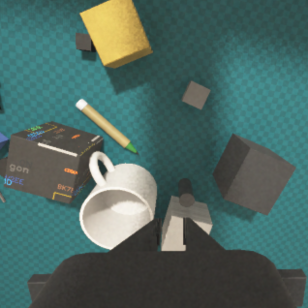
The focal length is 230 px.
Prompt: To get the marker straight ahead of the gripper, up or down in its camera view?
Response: up

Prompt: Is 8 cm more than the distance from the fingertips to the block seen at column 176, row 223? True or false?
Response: False

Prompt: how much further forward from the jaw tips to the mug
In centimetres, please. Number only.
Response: 17.2

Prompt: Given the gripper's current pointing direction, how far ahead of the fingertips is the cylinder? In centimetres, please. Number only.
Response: 13.0

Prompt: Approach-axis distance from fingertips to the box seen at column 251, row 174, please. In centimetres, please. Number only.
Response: 10.2

